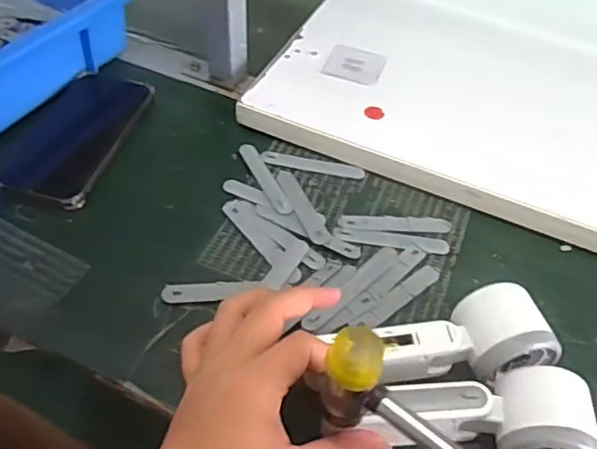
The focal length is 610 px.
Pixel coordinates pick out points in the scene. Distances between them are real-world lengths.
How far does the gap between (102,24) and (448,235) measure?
1.275 ft

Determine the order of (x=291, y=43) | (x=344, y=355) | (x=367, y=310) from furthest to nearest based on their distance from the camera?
(x=291, y=43) > (x=367, y=310) > (x=344, y=355)

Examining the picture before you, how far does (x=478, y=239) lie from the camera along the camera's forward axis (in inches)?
20.34

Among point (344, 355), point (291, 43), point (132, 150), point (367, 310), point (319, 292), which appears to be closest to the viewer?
point (344, 355)

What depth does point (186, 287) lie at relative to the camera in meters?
0.462

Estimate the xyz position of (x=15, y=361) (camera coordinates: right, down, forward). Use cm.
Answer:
(-58.7, 28.3, 126.0)

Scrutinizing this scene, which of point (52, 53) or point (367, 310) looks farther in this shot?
point (52, 53)

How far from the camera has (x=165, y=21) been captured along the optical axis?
802 millimetres

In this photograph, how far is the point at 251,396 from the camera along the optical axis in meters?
0.340

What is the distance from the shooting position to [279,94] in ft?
1.920

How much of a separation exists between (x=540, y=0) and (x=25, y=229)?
69.8 centimetres

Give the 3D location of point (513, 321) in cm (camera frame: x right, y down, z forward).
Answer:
(14.3, 6.4, 40.6)

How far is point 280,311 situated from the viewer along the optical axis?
37.8cm

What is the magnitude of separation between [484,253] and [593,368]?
0.391ft

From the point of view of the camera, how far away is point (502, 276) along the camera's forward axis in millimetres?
498

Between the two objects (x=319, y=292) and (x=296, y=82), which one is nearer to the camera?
(x=319, y=292)

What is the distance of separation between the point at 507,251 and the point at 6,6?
617mm

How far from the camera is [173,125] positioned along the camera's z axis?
0.583m

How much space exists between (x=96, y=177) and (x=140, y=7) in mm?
367

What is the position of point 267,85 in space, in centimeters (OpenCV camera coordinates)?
(-3.0, -13.4, 59.1)

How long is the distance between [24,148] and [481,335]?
0.434 m

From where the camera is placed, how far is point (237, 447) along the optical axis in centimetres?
33.2

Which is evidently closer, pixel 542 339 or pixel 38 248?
pixel 542 339
